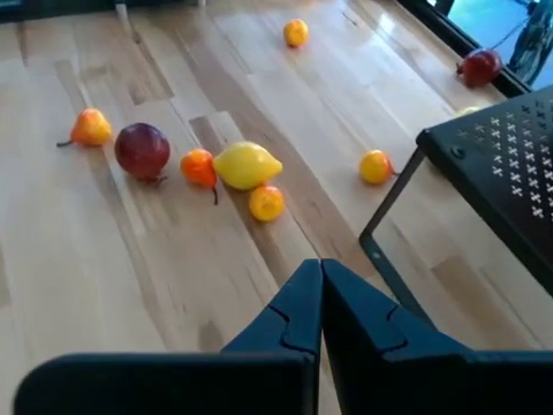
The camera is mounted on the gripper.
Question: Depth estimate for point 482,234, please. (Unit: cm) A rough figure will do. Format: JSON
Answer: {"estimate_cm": 36}

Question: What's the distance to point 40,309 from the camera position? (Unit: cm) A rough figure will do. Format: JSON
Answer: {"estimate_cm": 27}

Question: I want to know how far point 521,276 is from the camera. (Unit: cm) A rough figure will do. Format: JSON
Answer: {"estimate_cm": 33}

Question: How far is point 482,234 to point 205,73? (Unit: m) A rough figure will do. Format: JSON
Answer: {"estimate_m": 0.35}

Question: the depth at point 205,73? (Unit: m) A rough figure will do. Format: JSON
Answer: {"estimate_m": 0.44}

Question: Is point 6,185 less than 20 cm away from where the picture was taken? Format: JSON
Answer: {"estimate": false}

